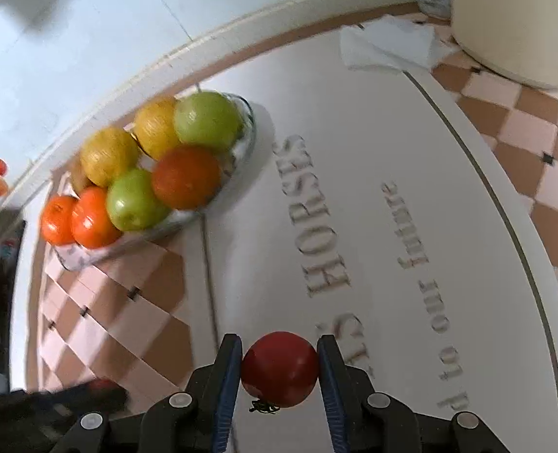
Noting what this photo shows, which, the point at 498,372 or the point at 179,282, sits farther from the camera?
the point at 179,282

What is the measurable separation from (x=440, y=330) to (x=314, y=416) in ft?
0.313

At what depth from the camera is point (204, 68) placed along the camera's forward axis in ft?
1.251

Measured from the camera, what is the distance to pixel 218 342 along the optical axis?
20.4cm

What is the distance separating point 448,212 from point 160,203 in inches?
8.75

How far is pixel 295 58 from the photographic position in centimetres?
32.1

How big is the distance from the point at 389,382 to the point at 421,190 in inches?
5.25

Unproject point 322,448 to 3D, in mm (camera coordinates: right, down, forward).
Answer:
(27, 136, 148)

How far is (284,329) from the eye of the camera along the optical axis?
7.55 inches

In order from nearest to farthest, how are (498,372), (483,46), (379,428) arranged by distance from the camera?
(379,428) → (498,372) → (483,46)

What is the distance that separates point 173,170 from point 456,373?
0.774ft

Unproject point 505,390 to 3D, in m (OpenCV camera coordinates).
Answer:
(0.140, 0.094, 0.124)

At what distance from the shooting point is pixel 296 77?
0.303 metres

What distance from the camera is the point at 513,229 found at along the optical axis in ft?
0.539

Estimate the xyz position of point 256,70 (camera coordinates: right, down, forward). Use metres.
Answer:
(-0.027, -0.193, 0.335)

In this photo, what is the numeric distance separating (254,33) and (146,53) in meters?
0.151

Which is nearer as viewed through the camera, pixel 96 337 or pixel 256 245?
pixel 256 245

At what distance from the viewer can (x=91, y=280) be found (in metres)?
0.284

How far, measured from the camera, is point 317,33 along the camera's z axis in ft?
1.097

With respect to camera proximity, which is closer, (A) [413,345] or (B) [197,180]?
(A) [413,345]

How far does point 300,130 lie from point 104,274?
0.245 m

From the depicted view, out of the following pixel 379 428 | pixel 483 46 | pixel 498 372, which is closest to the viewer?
pixel 379 428

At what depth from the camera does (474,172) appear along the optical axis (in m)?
0.191
